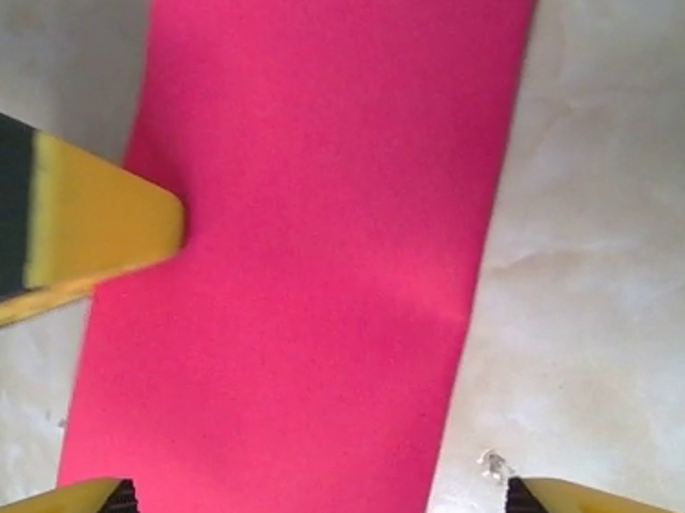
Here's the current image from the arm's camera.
Query: Relative to the camera, is the spot at 453,17 nearer than the spot at 265,512?
a: Yes
b: No
Result: a
Query: How far do you reckon the spot at 607,39 is from the spot at 73,159?
a: 12 centimetres
b: 96 centimetres
c: 23 centimetres
d: 47 centimetres
Result: a
Query: Tell me how far into the scene the spot at 179,59 sits, measured from the camera.
a: 54 centimetres
b: 18 centimetres
c: 11 centimetres
d: 31 centimetres
Result: b
